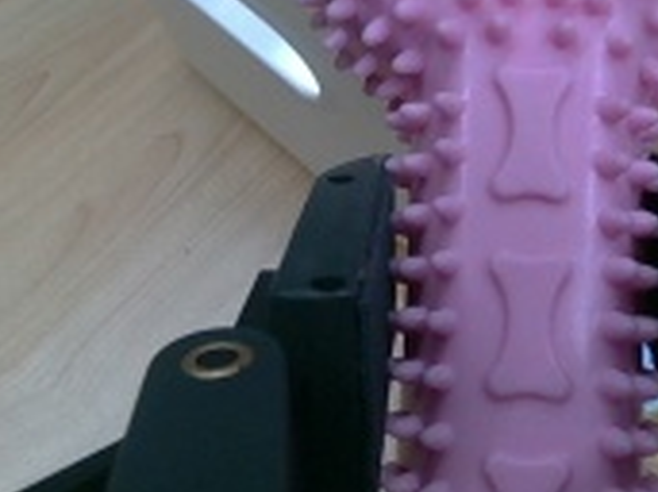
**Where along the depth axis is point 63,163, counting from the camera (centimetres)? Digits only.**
32.9

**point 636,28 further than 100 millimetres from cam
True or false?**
false

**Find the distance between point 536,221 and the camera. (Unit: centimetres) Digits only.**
8.2

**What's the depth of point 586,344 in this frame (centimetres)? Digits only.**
7.9

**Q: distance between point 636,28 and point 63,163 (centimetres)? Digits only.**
27.7

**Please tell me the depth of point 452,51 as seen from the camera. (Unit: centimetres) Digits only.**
8.7

